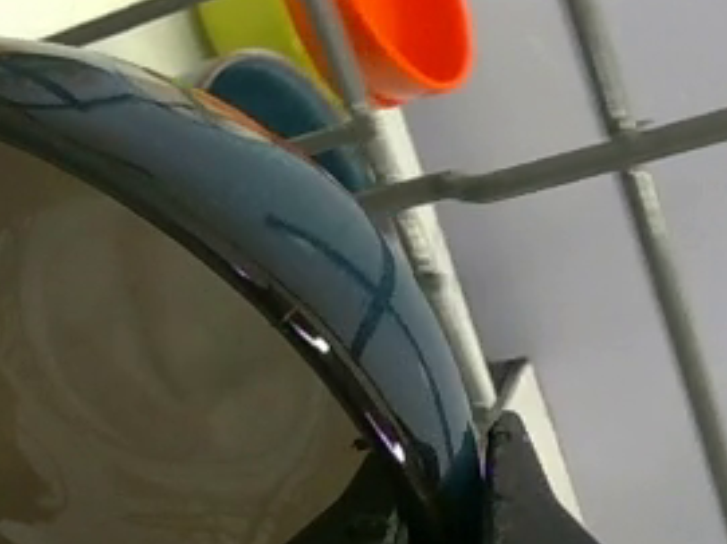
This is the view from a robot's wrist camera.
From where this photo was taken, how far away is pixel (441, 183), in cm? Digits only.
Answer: 17.5
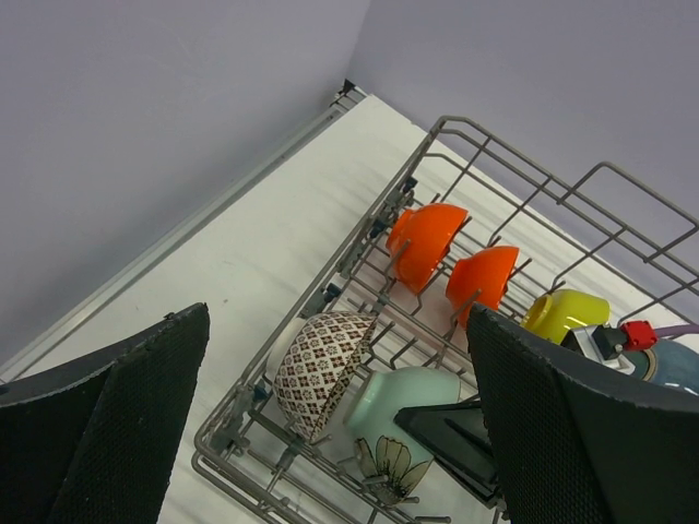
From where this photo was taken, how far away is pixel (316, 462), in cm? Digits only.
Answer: 37.4
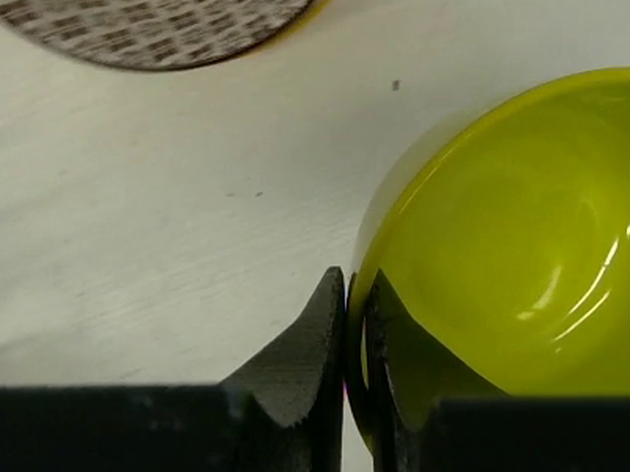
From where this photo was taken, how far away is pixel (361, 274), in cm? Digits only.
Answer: 12.0
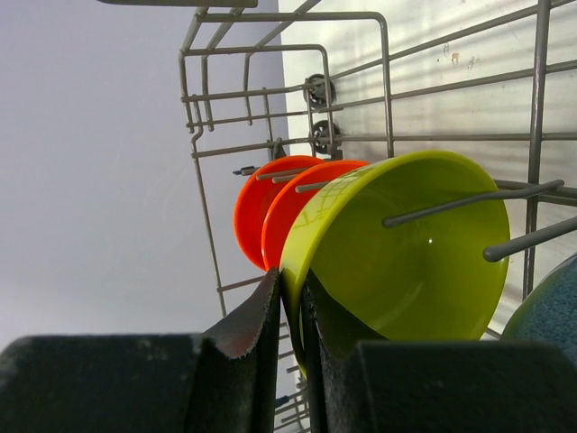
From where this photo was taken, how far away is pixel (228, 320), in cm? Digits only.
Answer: 9.0
